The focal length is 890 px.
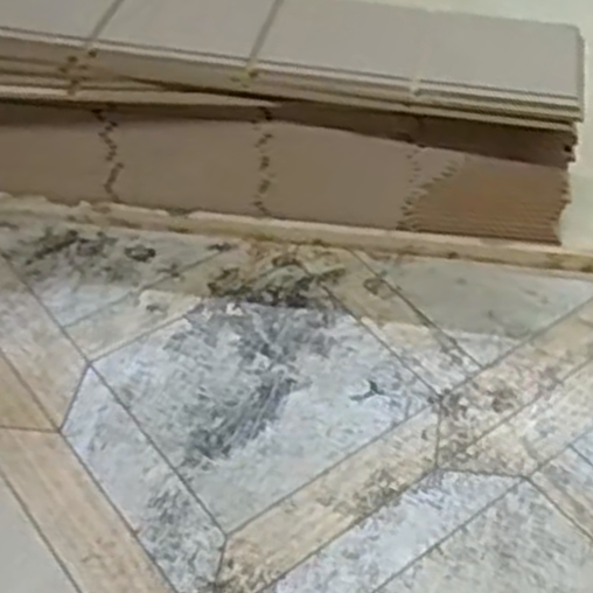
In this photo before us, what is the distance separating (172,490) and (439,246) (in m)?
0.265

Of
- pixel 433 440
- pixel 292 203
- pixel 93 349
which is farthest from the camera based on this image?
pixel 292 203

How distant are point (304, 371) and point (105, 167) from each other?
0.227 m

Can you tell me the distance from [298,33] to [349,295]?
192mm

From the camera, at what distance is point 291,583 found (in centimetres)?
47.9

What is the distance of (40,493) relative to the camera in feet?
1.733

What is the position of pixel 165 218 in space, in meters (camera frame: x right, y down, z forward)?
(-0.095, -0.057, 0.685)

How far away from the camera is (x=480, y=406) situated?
0.557m

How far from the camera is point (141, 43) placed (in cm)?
63.9

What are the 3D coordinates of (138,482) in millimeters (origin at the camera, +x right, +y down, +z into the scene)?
(-91, 110, 531)

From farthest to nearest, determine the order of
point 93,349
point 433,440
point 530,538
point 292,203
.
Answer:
1. point 292,203
2. point 93,349
3. point 433,440
4. point 530,538

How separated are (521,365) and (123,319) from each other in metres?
0.273

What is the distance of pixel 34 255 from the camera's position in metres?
0.677

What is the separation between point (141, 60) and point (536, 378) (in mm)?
344

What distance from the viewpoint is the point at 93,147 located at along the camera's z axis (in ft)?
2.229

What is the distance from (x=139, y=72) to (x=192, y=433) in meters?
0.257

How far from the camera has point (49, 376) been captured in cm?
59.3

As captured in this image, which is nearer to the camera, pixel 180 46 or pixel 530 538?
pixel 530 538

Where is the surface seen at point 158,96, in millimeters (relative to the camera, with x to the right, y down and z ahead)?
(-94, -139, 650)

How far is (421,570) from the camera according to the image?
0.478 m

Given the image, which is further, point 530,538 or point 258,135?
point 258,135

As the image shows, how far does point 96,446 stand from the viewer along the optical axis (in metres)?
0.552

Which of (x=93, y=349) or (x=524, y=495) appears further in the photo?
(x=93, y=349)
